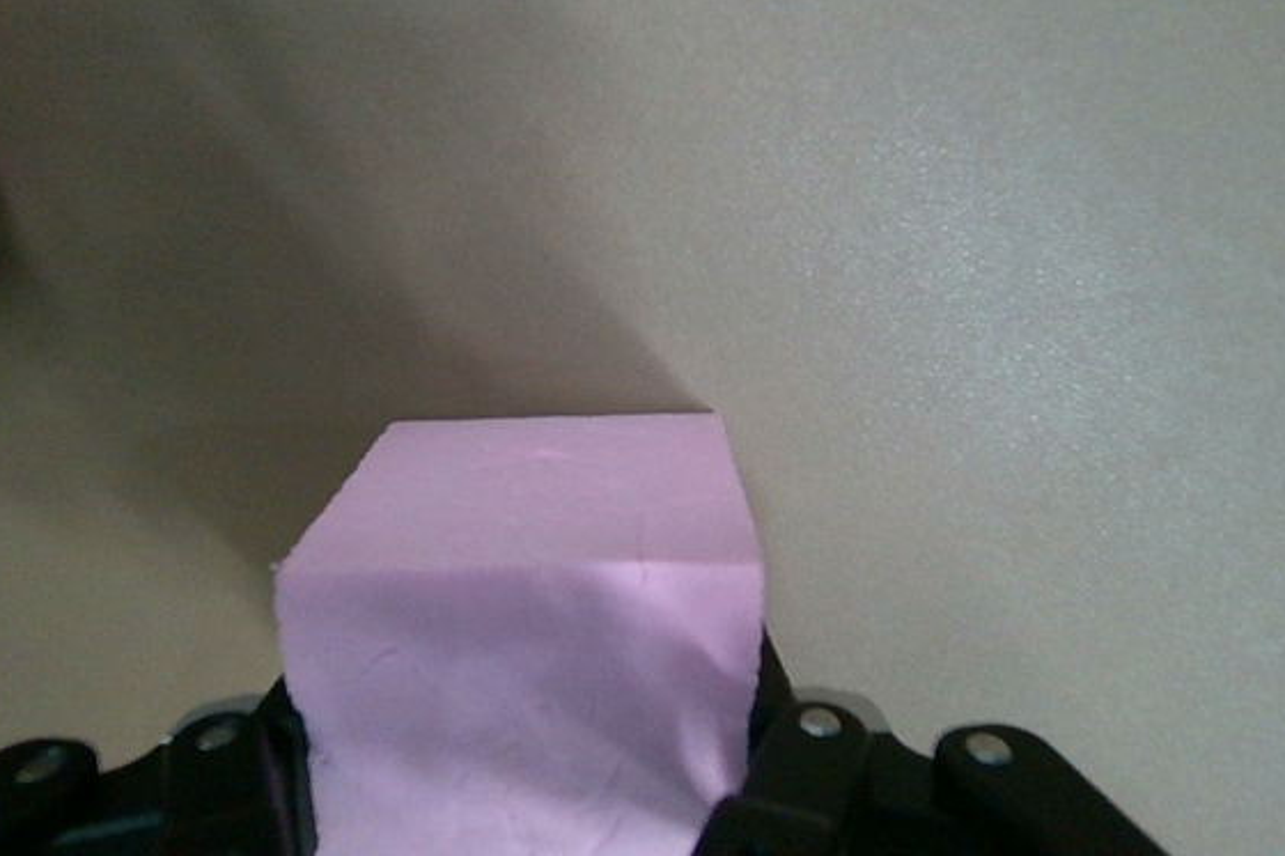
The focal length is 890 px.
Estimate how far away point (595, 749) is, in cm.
11.5
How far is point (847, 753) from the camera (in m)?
0.107
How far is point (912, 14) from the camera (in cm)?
15.2
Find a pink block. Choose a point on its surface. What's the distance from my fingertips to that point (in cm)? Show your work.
Where the fingertips would meet: pixel (546, 632), depth ~ 16.4 cm
Pink block: pixel (519, 604), depth ~ 11.2 cm
Ahead = object depth - fingertip depth = 11.2 - 16.4 = -5.2 cm
Right of the fingertips ~ 0.0 cm
Down from the fingertips ~ -2.2 cm
Distance = sqrt(ahead**2 + right**2 + down**2) = sqrt((-5.2)**2 + 0.0**2 + (-2.2)**2) = 5.6 cm
